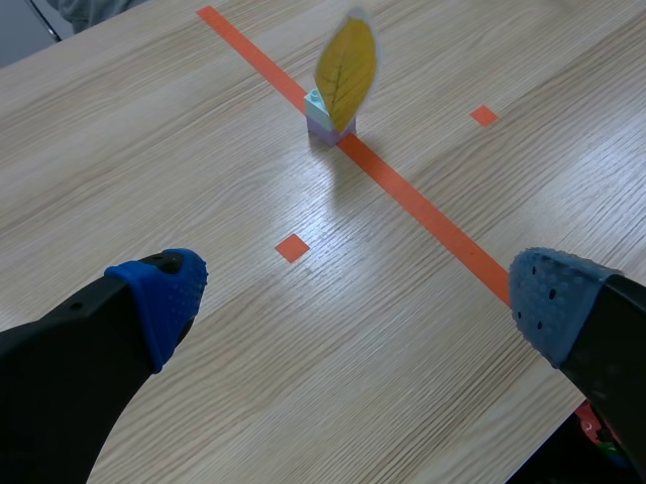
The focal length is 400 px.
How far is the point at (225, 24) from where the picture was taken? I need it in m. Roughly is fine. Digits only. Answer: 0.44
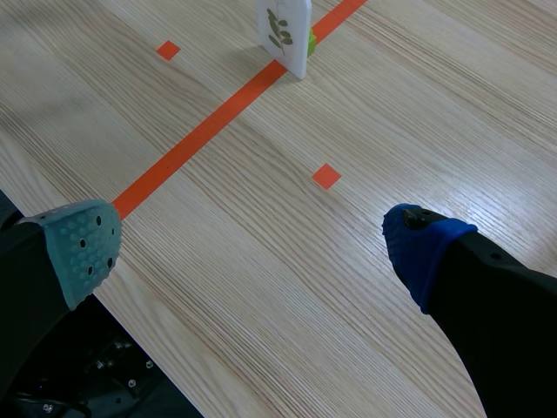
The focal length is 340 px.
How far is the point at (291, 311) from where the picture was taken? I need it in m. Roughly is fine. Digits only. Answer: 0.28
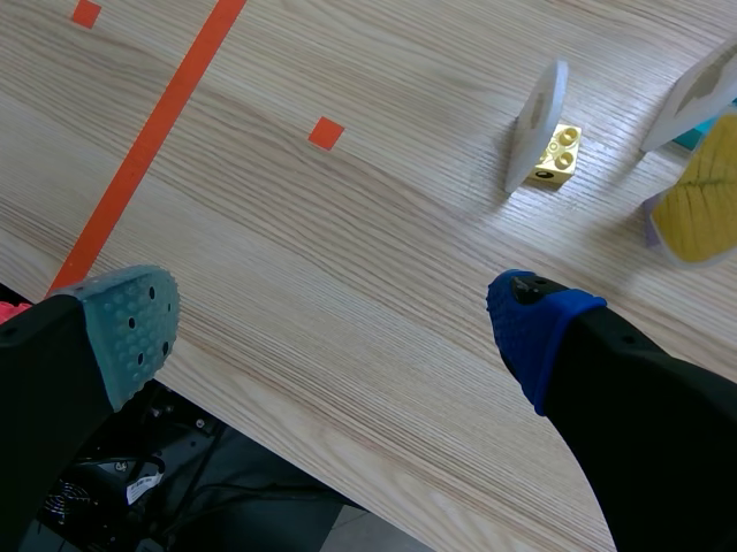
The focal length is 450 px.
How far is the point at (510, 143) from where the picture was taken? I need it in m. Roughly is fine. Digits only. Answer: 0.31
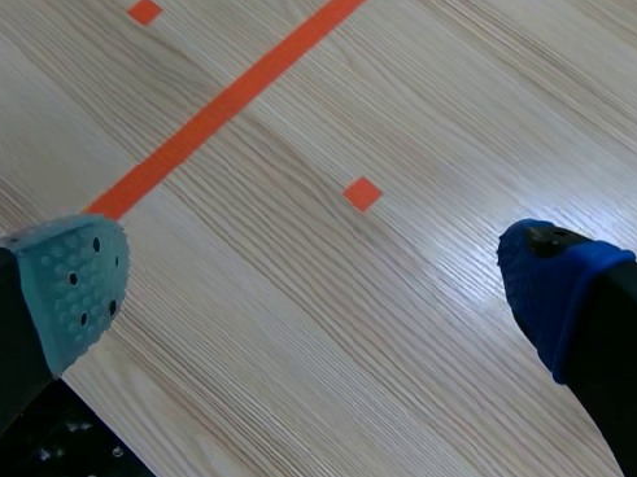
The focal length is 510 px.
How far is the point at (66, 262) from where the picture was taken? I need it in m. Roughly is fine. Digits only. Answer: 0.10
